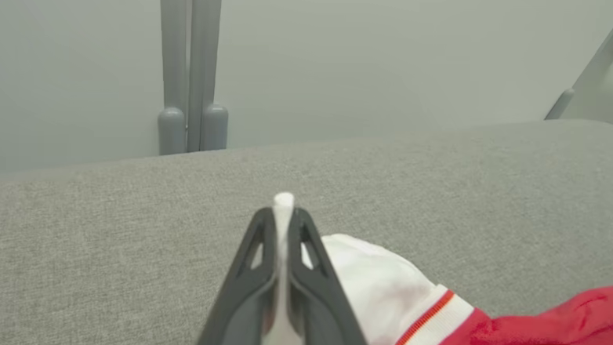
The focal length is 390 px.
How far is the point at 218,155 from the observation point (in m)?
0.297

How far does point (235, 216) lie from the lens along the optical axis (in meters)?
0.239

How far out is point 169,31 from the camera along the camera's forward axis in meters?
0.501

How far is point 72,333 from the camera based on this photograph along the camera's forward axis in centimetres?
15.5

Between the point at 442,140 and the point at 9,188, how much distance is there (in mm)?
379

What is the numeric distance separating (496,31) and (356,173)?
0.644 meters

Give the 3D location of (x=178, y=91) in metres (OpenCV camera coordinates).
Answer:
(-0.190, -0.120, 0.560)

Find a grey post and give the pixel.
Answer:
(204, 43)

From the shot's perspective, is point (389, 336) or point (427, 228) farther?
point (427, 228)

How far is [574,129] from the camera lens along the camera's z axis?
1.688ft

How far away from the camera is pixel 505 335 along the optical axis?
0.187 m

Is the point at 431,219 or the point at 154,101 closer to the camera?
the point at 431,219

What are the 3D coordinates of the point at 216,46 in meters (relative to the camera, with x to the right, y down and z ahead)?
(-0.128, -0.179, 0.546)

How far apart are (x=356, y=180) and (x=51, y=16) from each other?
403 mm

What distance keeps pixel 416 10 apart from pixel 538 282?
541 mm

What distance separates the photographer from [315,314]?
73 millimetres

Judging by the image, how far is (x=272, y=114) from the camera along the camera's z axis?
0.667 metres

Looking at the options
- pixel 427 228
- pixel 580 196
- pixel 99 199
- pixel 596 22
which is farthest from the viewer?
pixel 596 22
